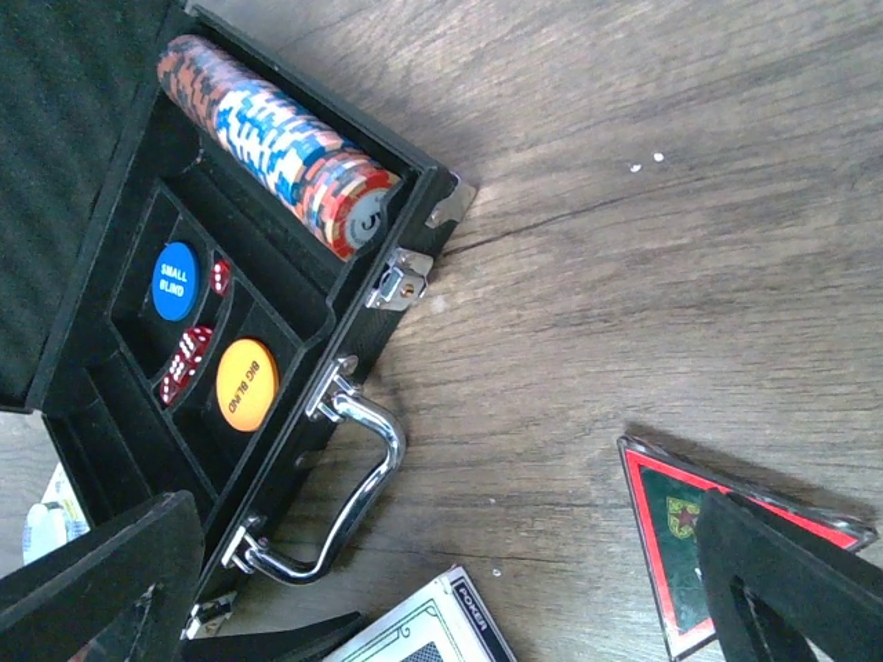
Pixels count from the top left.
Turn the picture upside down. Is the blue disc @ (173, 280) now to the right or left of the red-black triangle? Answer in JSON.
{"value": "right"}
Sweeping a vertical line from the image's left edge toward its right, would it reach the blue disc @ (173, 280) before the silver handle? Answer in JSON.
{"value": "yes"}
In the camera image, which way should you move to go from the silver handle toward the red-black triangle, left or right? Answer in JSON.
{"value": "right"}
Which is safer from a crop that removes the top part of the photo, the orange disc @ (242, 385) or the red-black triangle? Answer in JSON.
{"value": "the red-black triangle"}
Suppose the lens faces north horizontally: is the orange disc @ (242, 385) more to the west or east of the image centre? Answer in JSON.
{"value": "west"}
